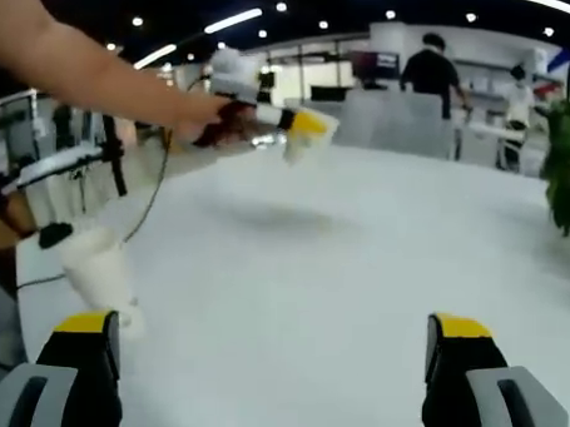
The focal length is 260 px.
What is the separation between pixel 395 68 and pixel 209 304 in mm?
3166

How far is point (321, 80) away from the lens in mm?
5191

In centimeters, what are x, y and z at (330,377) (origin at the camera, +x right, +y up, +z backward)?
(4.2, -14.9, -20.5)

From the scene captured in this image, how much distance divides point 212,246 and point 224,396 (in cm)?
26.9

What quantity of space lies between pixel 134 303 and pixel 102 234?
0.082 metres

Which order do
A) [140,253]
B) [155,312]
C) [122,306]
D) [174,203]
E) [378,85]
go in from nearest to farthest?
1. [122,306]
2. [155,312]
3. [140,253]
4. [174,203]
5. [378,85]

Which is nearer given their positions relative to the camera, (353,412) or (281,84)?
(353,412)

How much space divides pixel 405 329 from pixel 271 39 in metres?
6.245

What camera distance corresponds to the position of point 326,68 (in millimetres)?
5050

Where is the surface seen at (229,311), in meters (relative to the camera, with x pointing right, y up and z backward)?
(-0.063, -0.114, -0.290)

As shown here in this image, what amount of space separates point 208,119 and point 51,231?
0.463 m

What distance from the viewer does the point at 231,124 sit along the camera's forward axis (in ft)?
1.238

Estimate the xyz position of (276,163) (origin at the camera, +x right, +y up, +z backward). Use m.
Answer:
(-0.029, 0.170, -0.894)

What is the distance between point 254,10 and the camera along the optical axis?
11.360ft

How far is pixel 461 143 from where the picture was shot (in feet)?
7.034

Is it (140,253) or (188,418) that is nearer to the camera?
(188,418)

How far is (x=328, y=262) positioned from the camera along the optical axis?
1.225ft

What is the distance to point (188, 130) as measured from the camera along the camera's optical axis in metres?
0.353

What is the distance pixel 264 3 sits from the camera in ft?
11.212

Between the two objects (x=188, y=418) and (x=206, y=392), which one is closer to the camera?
(x=188, y=418)

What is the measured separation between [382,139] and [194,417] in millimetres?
1137

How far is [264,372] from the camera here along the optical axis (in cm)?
21.4

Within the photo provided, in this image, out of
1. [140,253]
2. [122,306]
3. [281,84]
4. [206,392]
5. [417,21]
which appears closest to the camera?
[206,392]
